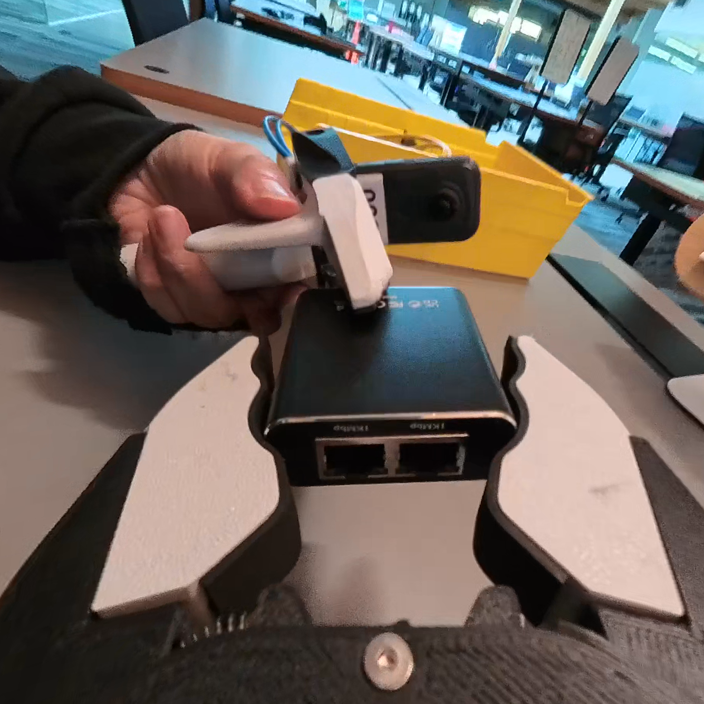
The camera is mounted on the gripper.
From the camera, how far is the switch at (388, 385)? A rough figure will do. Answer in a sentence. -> The depth is 4 inches.
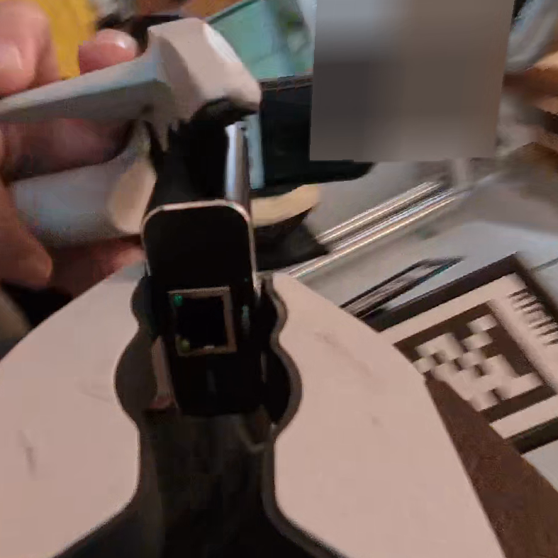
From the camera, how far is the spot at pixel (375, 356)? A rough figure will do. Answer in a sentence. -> The depth is 4 inches.
